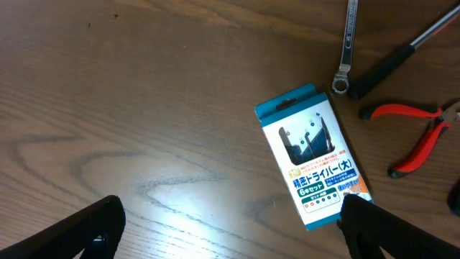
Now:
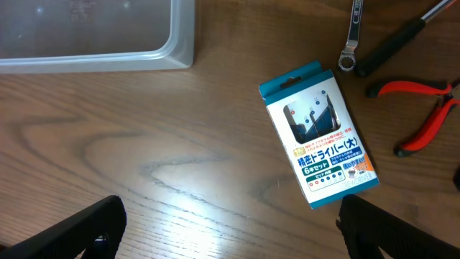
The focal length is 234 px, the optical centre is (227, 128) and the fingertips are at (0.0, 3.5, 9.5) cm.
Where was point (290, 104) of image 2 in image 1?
[286, 126]
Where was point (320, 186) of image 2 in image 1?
[315, 208]
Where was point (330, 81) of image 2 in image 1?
[324, 104]
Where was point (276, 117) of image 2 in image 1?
[271, 138]
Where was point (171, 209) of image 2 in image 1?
[167, 229]
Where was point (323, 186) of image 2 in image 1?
[318, 208]
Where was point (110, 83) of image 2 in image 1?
[108, 103]
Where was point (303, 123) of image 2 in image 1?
[298, 144]
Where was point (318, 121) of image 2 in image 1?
[313, 142]
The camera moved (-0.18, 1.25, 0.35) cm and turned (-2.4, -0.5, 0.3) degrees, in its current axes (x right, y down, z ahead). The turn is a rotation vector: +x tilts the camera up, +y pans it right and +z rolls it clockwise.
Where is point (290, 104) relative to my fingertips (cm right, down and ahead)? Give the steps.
Match in image 1: (286, 126)
Lens distortion: small
Corrected for the turn = (286, 126) rotated by (2.4, 0.5, -0.3) degrees = (288, 116)
Parallax in y = 116 − 104 = 12 px
Pixels from centre = 116 − 128 = -12 px
Depth = (focal length × move down − pixels from centre × move ahead) / parallax = (234 × 1.25 − (-12) × 0.35) / 12 = (292.5 − (-4.2)) / 12 = 296.7 / 12 = 24.7 cm
Right of the camera = (x − centre x) × depth / focal length = (290 − 227) × 24.7 / 234 = 6.6 cm
Down from the camera = (y − centre y) × depth / focal length = (104 − 128) × 24.7 / 234 = -2.5 cm
From the fingertips = (right, down, depth) − fingertips = (6.6, -2.5, 24.7) − (0.0, 3.5, 9.5) = (6.6, -6.0, 15.2) cm
Between the fingers? no
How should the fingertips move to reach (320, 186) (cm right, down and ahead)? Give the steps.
Match in image 1: (315, 208)
Lens distortion: small
Corrected for the turn = (315, 208) rotated by (2.4, 0.5, -0.3) degrees = (317, 197)
Parallax in y = 197 − 186 = 11 px
Pixels from centre = 197 − 128 = 69 px
Depth = (focal length × move down − pixels from centre × move ahead) / parallax = (234 × 1.25 − 69 × 0.35) / 11 = (292.5 − 24.15) / 11 = 268.35 / 11 = 24.4 cm
Right of the camera = (x − centre x) × depth / focal length = (320 − 227) × 24.4 / 234 = 9.7 cm
Down from the camera = (y − centre y) × depth / focal length = (186 − 128) × 24.4 / 234 = 6.0 cm
From the fingertips = (right, down, depth) − fingertips = (9.7, 6.0, 24.4) − (0.0, 3.5, 9.5) = (9.7, 2.5, 14.9) cm
Between the fingers? no
